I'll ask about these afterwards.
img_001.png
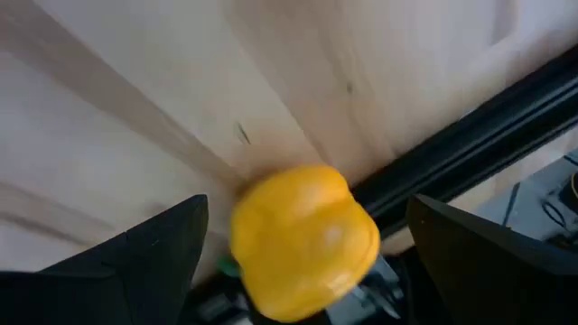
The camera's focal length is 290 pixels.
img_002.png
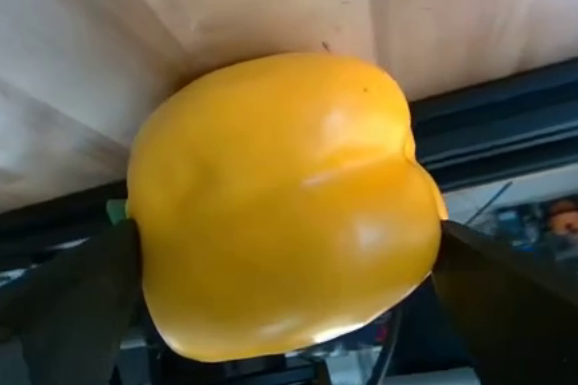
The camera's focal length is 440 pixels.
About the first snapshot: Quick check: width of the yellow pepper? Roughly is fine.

8 cm

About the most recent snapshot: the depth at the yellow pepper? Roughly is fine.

9 cm

